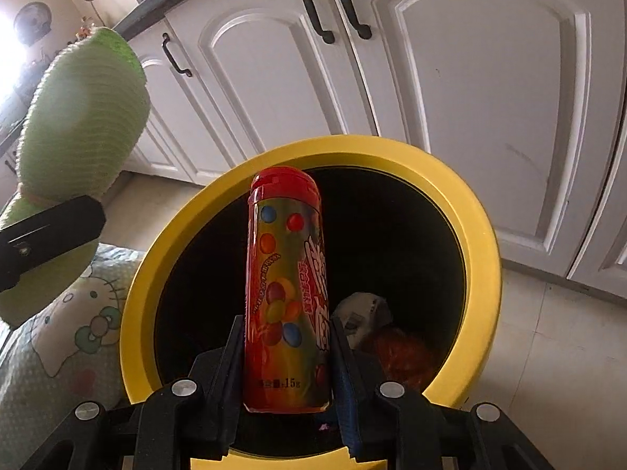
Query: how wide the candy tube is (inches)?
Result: 1.0 inches
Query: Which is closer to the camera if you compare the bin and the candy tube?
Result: The candy tube
